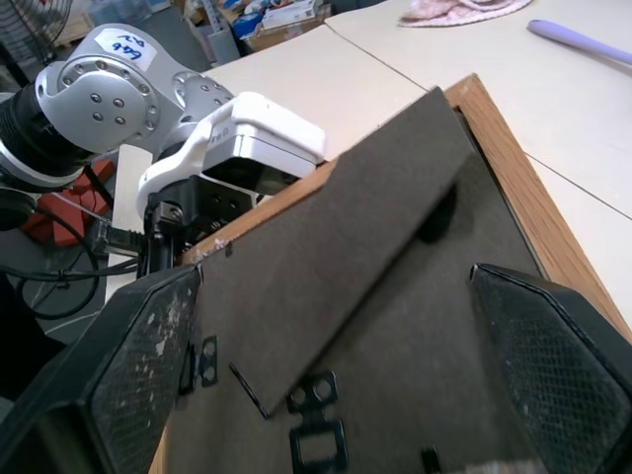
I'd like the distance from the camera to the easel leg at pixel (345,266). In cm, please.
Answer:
12.4 centimeters.
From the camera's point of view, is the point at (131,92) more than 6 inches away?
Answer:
Yes.
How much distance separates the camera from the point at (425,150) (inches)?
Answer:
4.7 inches.
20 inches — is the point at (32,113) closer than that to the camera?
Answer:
Yes.
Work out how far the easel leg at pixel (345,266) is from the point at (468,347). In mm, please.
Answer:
43 millimeters.
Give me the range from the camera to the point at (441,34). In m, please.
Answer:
0.532 meters.
